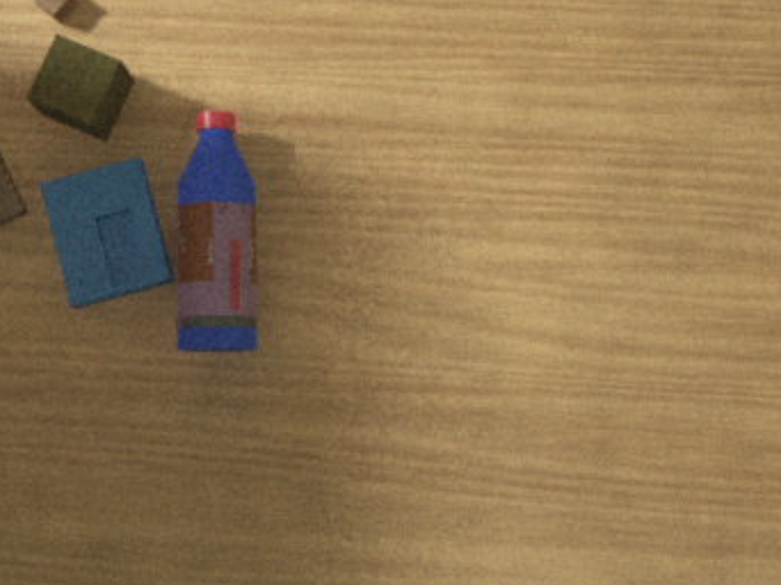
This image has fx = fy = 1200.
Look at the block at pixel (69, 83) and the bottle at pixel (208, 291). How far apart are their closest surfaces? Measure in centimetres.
6.3
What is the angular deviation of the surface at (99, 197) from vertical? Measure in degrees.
90
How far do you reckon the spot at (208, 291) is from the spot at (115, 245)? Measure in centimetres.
10.2
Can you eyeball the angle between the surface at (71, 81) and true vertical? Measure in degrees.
90
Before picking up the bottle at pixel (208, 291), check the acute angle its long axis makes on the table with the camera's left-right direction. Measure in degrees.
89
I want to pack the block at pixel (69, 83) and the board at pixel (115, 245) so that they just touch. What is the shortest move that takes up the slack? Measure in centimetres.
2.2
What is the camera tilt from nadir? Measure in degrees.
6
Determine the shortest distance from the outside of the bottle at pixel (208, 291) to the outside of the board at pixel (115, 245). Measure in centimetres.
0.8
